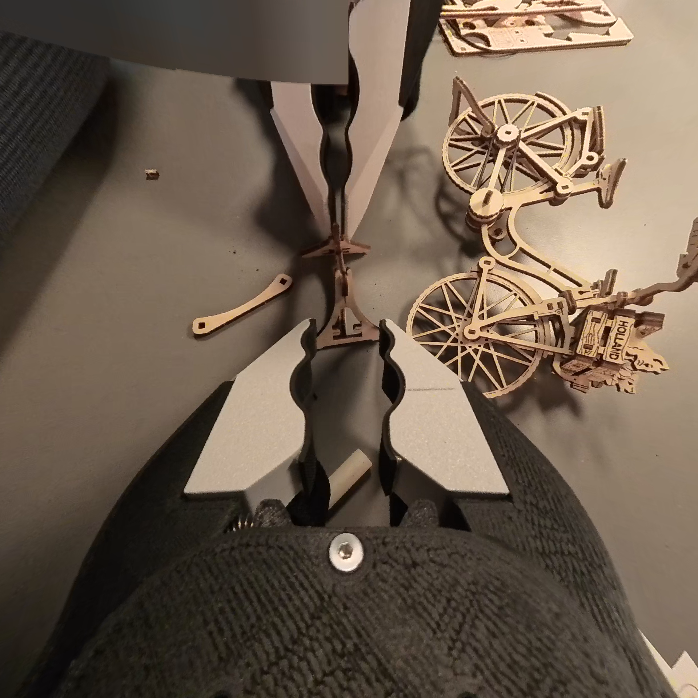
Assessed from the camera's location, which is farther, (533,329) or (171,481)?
(533,329)

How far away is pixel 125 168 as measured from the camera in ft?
0.58

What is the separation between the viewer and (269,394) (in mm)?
90

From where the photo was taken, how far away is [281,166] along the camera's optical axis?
0.614 feet

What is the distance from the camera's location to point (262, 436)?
76 mm

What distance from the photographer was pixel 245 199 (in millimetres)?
178

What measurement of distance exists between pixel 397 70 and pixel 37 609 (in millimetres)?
261

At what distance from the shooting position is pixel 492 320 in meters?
0.14

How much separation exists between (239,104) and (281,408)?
225 mm

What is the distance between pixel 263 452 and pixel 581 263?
0.21 meters

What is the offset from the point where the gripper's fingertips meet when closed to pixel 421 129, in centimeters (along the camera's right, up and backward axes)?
(5.2, 14.1, -5.3)

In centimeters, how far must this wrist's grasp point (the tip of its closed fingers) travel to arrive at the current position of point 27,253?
17.6

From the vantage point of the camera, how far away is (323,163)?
14.7 centimetres

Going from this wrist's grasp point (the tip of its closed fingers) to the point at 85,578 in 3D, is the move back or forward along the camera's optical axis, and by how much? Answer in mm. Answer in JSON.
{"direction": "back", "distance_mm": 103}

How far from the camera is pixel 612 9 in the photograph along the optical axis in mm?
269

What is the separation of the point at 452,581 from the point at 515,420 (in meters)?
0.12

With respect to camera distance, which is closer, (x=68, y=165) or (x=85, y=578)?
(x=85, y=578)

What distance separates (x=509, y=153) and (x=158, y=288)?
0.673 ft

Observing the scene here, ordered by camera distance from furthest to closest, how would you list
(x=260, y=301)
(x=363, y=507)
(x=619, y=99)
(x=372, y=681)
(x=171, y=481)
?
(x=619, y=99) → (x=260, y=301) → (x=363, y=507) → (x=171, y=481) → (x=372, y=681)

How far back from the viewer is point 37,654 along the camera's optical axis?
0.355 ft

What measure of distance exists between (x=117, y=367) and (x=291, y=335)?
9.2 cm

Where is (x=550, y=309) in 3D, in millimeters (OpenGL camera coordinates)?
(98, 19, -142)

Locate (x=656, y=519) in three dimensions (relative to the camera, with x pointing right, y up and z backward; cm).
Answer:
(14.5, -8.0, -13.8)

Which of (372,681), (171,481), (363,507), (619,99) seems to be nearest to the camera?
(372,681)

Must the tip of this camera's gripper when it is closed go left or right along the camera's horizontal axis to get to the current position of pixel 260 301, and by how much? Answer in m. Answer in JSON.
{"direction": "left", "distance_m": 0.047}

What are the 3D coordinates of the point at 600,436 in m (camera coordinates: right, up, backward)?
(0.127, -0.044, -0.148)
